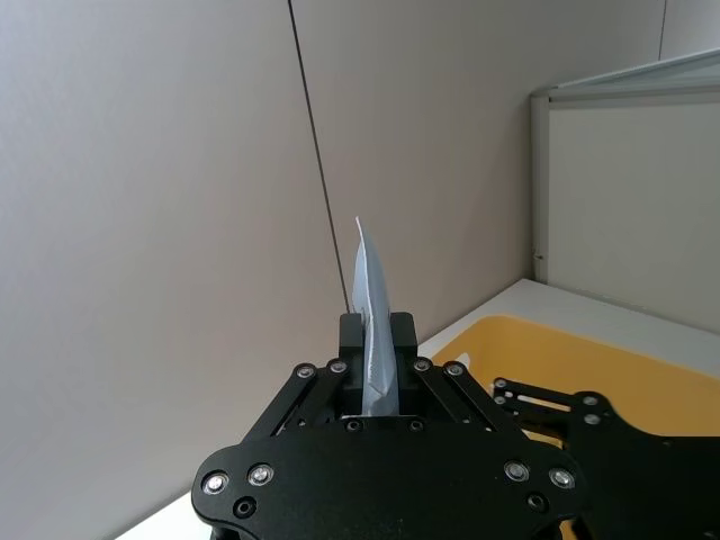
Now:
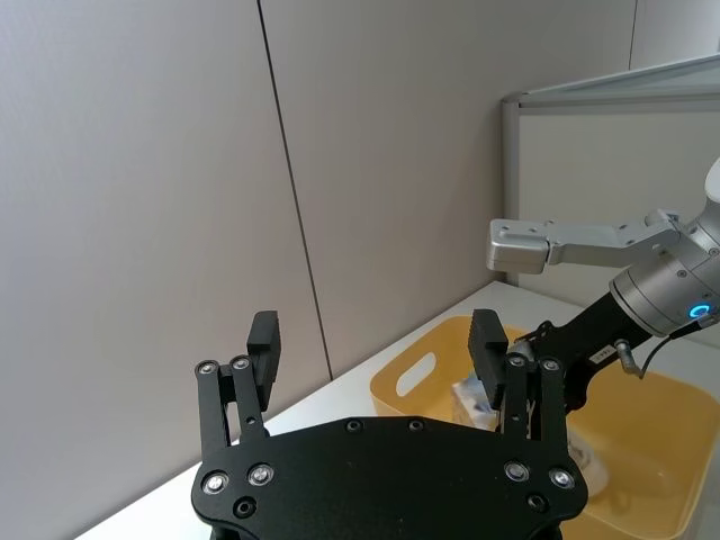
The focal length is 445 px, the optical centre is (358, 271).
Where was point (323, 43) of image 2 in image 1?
[353, 42]
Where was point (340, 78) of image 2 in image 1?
[369, 77]
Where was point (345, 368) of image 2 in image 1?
hidden
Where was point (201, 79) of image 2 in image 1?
[234, 82]
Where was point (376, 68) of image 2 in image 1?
[405, 66]
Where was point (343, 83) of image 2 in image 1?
[372, 82]
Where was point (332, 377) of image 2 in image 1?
hidden
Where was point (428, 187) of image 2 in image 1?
[456, 185]
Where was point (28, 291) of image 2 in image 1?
[70, 297]
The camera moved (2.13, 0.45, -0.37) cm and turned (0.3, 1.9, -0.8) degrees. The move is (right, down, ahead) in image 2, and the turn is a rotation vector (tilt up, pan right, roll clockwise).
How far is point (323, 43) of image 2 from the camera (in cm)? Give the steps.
Match in image 1: (353, 42)
Lens distortion: small
Corrected for the turn = (353, 42) rotated by (-0.3, -1.9, 0.8) degrees = (341, 45)
Parallax in x = 341 - 323 = 18 px
Pixels from centre = 341 - 358 = -17 px
Depth = (focal length · move right - pixels from centre · move ahead) / parallax = (445 · 2.13 - (-17) · (-0.37)) / 18 = (947.85 - 6.29) / 18 = 941.56 / 18 = 52.3 cm
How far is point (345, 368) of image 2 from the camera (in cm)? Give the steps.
Match in image 1: hidden, so can't triangulate
Estimated depth ≈ 70.2 cm
